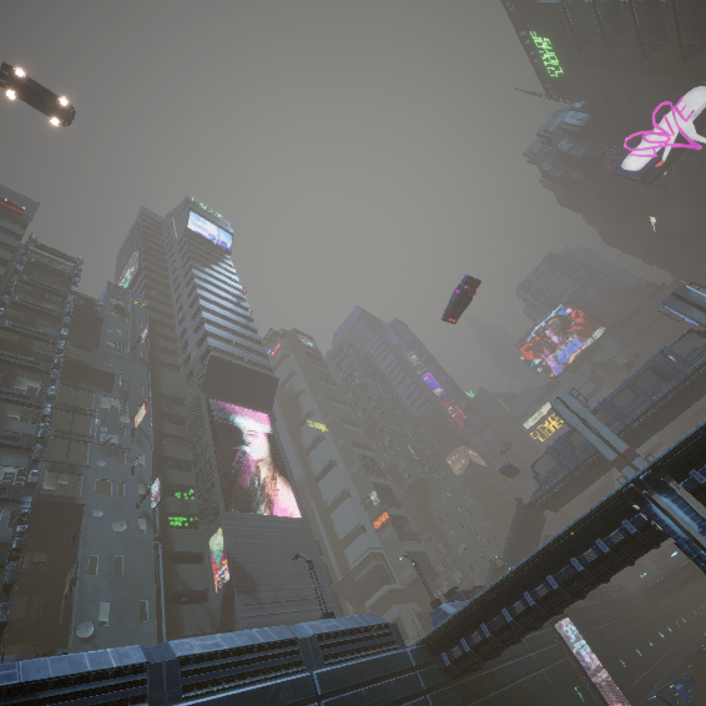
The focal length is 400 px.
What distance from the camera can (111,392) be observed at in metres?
38.1

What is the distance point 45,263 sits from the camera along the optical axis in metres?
42.1

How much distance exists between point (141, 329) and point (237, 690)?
1682 inches

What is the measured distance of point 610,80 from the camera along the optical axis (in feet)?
222

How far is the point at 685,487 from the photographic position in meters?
15.1

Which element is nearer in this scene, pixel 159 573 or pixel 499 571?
pixel 159 573

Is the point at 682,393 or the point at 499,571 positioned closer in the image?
the point at 682,393

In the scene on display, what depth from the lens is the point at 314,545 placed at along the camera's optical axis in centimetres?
3587

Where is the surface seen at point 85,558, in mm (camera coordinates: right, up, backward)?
(-16751, -12895, -24502)

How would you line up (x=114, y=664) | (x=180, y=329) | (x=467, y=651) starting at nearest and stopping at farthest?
(x=114, y=664), (x=467, y=651), (x=180, y=329)

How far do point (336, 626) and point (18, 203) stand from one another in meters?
54.2

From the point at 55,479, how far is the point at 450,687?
27.7 meters

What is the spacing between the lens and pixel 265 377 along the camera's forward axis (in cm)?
4857

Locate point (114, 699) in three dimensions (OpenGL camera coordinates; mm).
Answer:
(-6772, -9830, -10920)

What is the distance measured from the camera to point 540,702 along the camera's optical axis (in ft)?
72.4

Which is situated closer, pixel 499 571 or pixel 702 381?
pixel 702 381

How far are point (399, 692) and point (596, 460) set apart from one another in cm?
3169

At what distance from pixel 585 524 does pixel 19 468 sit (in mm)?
33530

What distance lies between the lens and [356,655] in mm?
17033

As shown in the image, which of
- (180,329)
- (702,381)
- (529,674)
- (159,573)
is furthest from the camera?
(180,329)

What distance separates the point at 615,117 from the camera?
79.6m

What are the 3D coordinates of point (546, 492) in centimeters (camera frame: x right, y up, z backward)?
(1998, -1442, -4048)

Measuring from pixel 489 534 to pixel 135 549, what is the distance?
6126 centimetres
